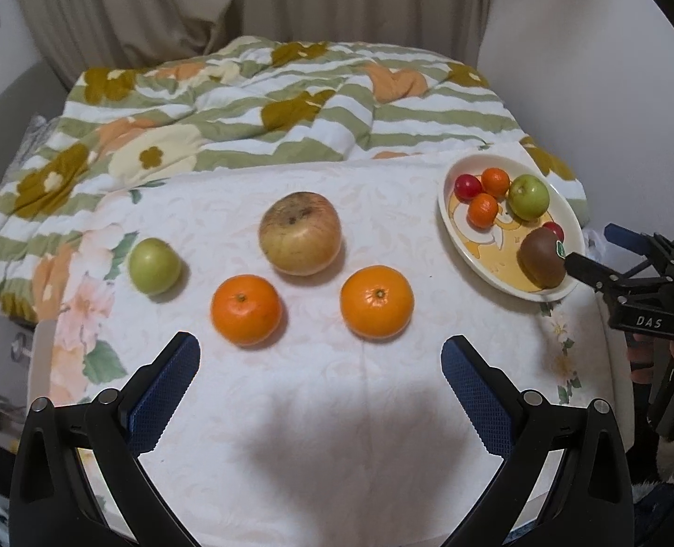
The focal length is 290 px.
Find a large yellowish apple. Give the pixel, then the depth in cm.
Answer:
(299, 233), 21.7 cm

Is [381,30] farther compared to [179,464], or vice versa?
[381,30]

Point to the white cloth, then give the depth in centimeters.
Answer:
[315, 435], 20.3 centimeters

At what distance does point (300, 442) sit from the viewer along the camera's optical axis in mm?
201

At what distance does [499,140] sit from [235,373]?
80.4cm

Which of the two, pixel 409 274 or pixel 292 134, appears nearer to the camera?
pixel 409 274

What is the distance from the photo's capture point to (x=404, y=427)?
8.14 inches

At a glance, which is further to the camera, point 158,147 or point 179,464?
point 158,147

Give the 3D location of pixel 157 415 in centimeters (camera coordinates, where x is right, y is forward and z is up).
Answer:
(-5.5, 6.9, -4.5)

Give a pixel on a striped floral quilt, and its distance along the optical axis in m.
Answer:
[277,108], 0.622 m

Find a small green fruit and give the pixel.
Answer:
[154,266]

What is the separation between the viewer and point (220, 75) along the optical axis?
755mm

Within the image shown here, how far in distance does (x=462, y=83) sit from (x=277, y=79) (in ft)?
2.078

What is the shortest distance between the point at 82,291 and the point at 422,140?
28.07 inches

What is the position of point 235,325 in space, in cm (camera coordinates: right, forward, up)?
(-7.5, 20.5, -3.9)

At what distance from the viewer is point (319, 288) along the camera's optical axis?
26.0 cm

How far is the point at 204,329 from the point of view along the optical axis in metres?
0.239

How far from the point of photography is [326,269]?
269 millimetres

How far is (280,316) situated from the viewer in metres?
0.225

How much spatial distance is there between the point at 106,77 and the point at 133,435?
3.872 ft

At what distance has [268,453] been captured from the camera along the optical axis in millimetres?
195
